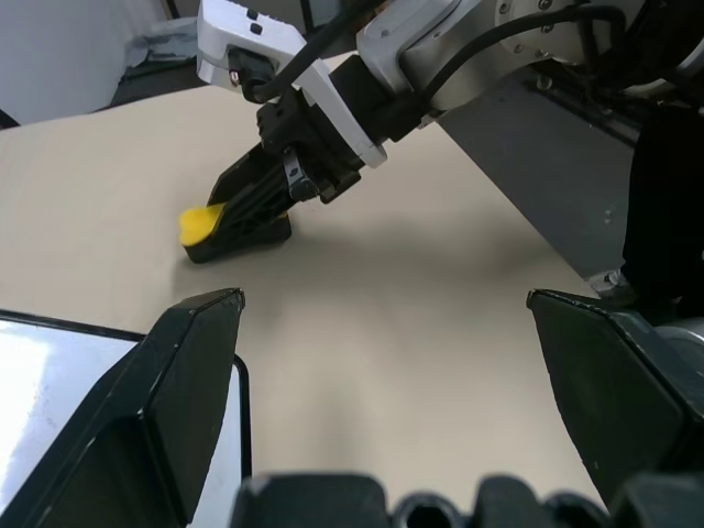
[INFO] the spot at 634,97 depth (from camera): 24.6 cm
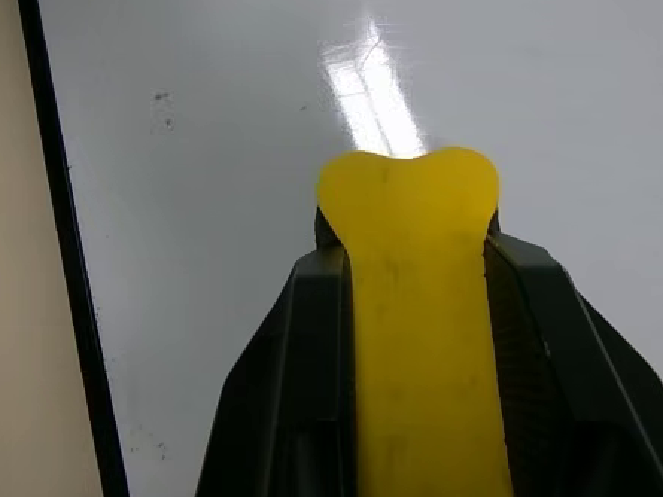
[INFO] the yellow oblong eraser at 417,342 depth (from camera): 8.2 cm
